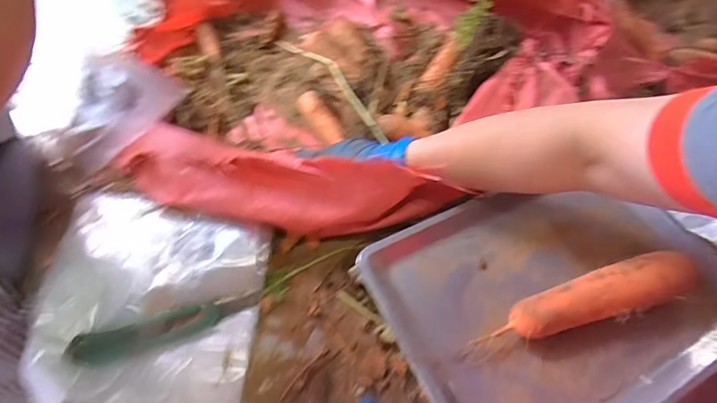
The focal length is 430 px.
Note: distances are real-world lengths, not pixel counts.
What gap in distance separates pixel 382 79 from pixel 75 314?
50.2cm

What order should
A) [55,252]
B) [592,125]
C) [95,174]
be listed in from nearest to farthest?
[592,125] < [55,252] < [95,174]

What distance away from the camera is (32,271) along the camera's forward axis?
509mm

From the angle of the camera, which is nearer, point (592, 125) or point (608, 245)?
point (592, 125)

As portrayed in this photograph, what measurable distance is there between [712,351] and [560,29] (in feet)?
1.615

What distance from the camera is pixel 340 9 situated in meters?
0.748

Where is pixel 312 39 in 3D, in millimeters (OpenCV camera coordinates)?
(-75, -269, 704)

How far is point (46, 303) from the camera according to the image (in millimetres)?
468

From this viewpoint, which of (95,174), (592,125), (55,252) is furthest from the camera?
(95,174)

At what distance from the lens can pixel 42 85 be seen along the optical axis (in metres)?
1.009

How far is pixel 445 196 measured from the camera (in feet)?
1.681

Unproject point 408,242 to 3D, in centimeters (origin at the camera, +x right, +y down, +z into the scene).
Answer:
(5.2, 4.2, 44.6)

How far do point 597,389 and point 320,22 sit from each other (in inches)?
26.62

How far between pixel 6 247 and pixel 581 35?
0.804 meters

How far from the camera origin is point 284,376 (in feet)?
1.509

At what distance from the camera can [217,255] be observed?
0.499 m

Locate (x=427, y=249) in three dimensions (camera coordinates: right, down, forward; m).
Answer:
(0.072, 0.050, 0.448)

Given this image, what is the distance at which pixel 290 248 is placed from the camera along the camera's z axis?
541mm

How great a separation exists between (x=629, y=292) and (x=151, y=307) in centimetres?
48.0

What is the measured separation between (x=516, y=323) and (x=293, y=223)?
25.4cm

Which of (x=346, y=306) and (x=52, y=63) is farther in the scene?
(x=52, y=63)

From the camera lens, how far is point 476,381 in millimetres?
383

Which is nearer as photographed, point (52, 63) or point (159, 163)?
point (159, 163)
